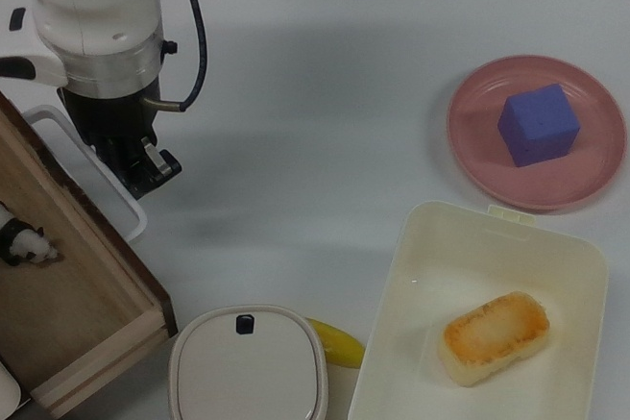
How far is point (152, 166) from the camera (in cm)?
70.1
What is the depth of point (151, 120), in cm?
67.8
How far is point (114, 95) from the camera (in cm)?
61.4
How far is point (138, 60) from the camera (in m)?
0.596
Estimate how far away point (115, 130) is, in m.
0.660
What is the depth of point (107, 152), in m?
0.751
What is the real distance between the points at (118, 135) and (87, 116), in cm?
3.0
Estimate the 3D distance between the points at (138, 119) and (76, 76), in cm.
7.6
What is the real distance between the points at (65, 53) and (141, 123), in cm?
10.3
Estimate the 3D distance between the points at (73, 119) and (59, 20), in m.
0.121
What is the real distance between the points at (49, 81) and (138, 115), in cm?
7.5
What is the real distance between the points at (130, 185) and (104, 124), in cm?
12.1
